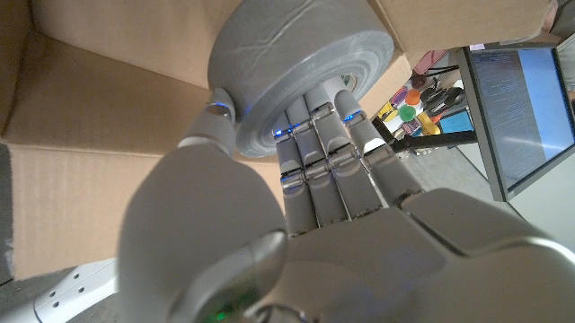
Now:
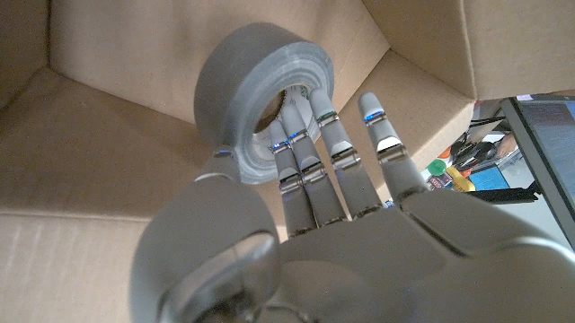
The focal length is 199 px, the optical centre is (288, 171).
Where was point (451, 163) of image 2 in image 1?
[422, 109]
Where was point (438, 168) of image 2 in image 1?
[409, 114]
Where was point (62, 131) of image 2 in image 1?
[68, 88]
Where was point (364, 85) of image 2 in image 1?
hidden
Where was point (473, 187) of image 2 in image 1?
[438, 131]
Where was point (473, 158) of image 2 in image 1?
[444, 104]
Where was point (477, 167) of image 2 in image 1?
[447, 112]
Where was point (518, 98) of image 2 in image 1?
[471, 47]
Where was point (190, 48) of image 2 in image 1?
[158, 7]
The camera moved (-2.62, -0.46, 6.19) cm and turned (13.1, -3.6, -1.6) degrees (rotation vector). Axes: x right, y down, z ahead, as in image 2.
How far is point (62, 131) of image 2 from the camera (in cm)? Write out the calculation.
In image 1: (68, 88)
Lens distortion: small, but non-square pixels can throw off triangulation
Depth by eye ≈ 13.6 cm
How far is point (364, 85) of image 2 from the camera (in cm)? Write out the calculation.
In image 1: hidden, so can't triangulate
Depth by eye ≈ 27.7 cm
